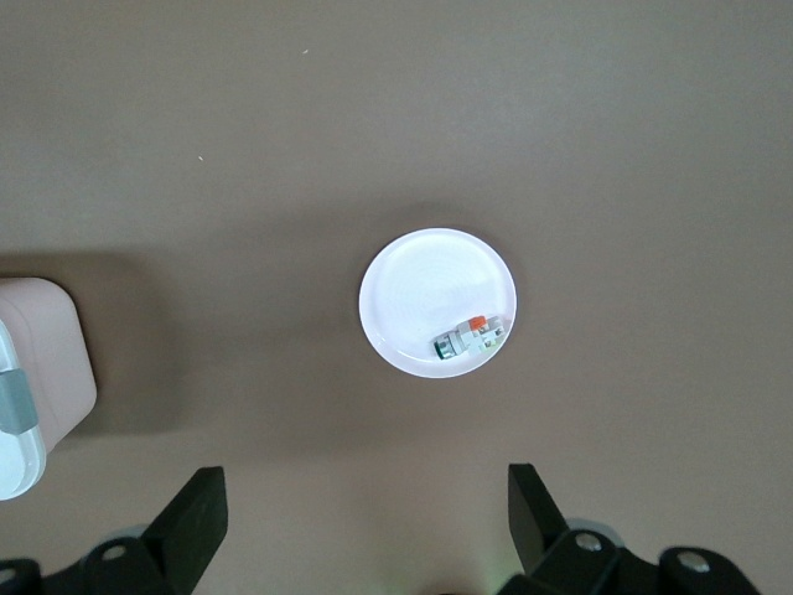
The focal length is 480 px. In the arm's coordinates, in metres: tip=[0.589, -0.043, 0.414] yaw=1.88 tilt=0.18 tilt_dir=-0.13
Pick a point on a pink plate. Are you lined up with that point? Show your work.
Pink plate: at (421, 291)
Spot straight below the gripper: (413, 252)
Offset right in the image ≈ 0.010 m
Offset up in the image ≈ -0.047 m
Image right, in the arm's axes = (cos(yaw), sin(yaw)) = (cos(1.88), sin(1.88)) = (-0.304, 0.953)
Image up, in the arm's axes = (-sin(yaw), cos(yaw)) = (-0.953, -0.304)
Move = offset right * image right + offset up * image up = 0.010 * (-0.304, 0.953) + (-0.047) * (-0.953, -0.304) = (0.042, 0.024) m
New position = tip + move = (0.589, -0.043) + (0.042, 0.024) = (0.631, -0.019) m
Length of the move = sqrt(0.042^2 + 0.024^2) = 0.048 m
Lined up (within 0.02 m)? 0.048 >= 0.02, so no
